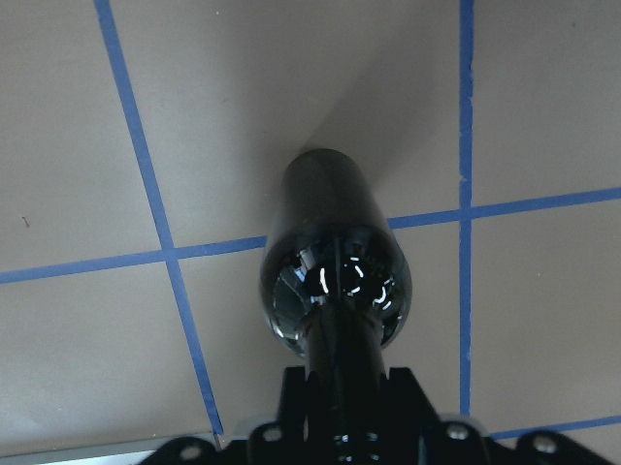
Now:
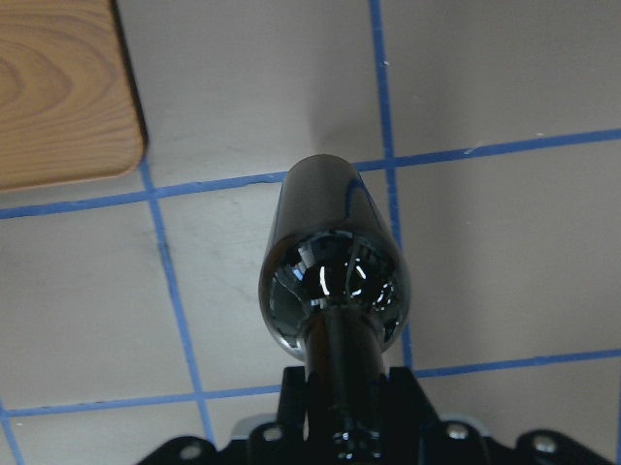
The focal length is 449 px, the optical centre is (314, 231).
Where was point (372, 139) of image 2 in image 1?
out of view
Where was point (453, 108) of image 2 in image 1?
out of view
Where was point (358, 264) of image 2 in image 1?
moved
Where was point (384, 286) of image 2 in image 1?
moved
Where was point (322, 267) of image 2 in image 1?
moved
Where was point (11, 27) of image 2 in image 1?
out of view
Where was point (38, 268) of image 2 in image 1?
out of view
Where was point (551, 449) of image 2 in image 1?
on the gripper
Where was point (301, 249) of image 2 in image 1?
moved
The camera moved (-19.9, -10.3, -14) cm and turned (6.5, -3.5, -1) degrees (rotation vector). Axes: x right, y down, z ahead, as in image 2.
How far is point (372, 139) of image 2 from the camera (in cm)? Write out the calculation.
Same point in image 1: out of view, so can't triangulate
Estimated depth ≈ 43.5 cm
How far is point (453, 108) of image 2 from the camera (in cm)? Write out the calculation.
Same point in image 1: out of view, so can't triangulate
Estimated depth ≈ 42.5 cm
